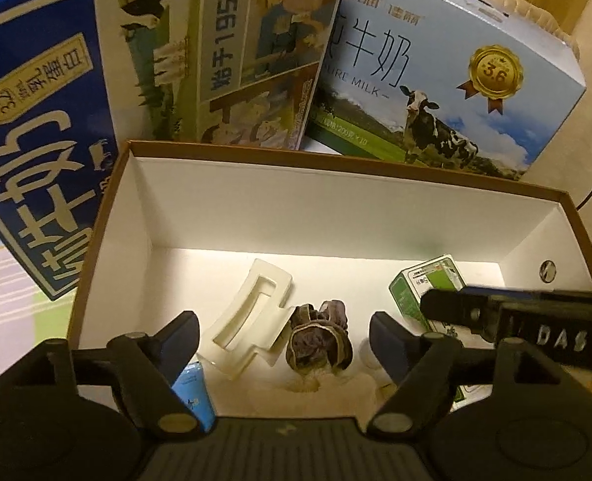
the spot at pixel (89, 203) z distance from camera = 211 mm
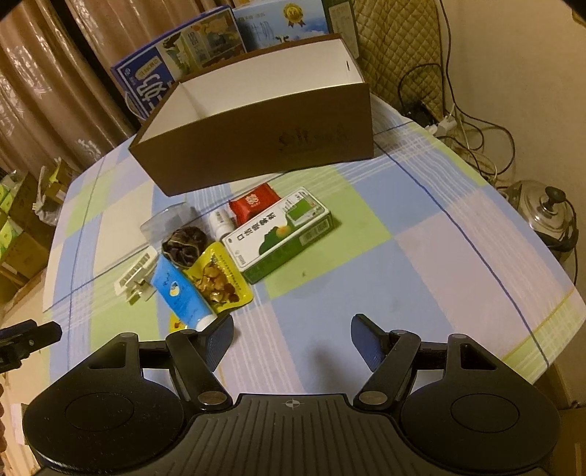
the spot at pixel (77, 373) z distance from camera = 54 mm
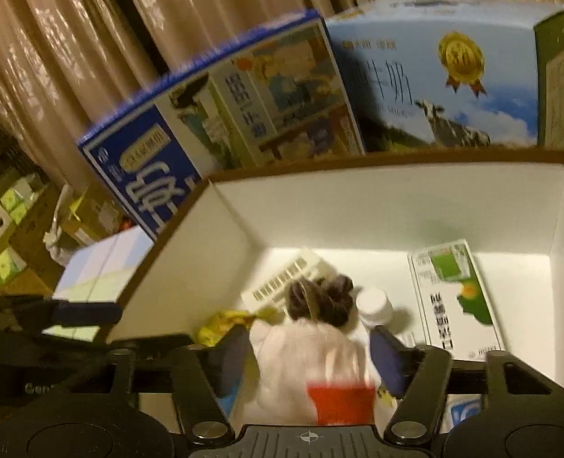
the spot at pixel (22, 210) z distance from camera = 1171 mm
